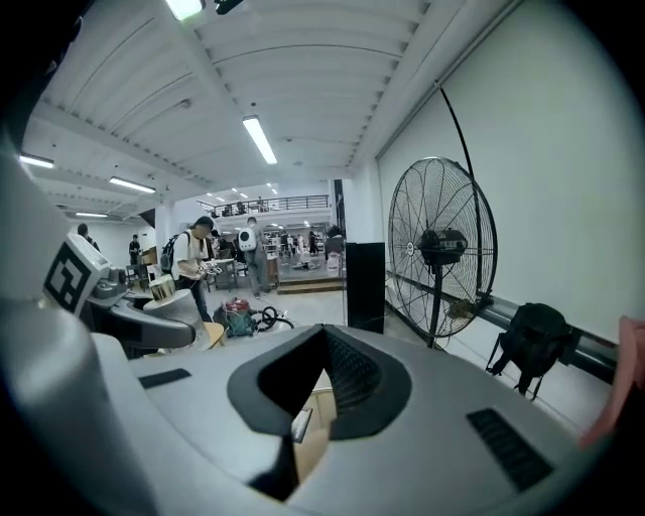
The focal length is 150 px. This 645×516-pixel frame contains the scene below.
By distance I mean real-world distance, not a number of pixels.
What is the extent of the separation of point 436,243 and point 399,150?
6.372 ft

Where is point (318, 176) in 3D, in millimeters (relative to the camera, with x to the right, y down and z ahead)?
(-180, -1863, 3602)

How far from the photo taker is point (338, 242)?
4.118m

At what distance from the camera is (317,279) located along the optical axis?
3567mm

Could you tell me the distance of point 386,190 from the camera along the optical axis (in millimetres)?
2410

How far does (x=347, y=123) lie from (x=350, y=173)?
5.500ft

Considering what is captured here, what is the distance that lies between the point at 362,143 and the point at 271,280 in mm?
3587

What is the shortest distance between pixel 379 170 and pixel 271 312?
3125 millimetres

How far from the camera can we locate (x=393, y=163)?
2.056m

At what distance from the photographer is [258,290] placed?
3.110 meters

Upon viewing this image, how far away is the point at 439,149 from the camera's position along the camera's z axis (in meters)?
1.144

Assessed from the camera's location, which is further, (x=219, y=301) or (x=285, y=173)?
(x=285, y=173)

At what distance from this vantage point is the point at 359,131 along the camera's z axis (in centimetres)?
218.3

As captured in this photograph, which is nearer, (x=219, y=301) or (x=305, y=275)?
(x=219, y=301)

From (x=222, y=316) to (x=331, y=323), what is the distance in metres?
1.411

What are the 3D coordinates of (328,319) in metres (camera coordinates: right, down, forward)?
(0.027, 0.972, 2.037)

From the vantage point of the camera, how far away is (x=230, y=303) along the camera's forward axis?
1643mm

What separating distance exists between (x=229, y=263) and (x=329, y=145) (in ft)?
12.011

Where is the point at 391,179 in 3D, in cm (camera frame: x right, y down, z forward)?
(104.1, -113.4, 219.4)

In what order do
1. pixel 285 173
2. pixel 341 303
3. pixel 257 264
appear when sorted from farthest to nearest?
pixel 285 173, pixel 257 264, pixel 341 303

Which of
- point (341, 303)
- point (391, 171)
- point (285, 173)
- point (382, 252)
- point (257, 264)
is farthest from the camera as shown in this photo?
point (285, 173)

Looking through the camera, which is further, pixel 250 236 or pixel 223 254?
pixel 223 254

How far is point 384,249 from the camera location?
4.834 ft
